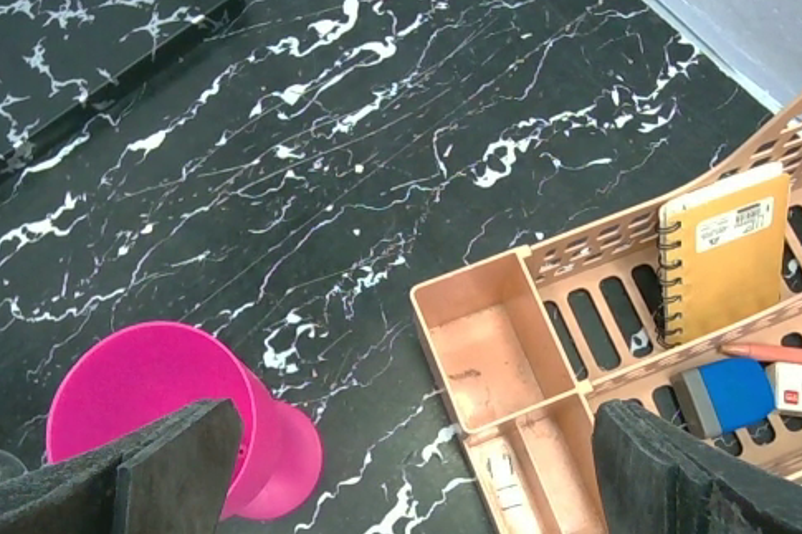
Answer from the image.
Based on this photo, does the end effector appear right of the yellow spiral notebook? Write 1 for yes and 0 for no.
0
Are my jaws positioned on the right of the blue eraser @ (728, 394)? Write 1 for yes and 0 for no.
0
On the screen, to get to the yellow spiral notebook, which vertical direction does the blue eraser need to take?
up
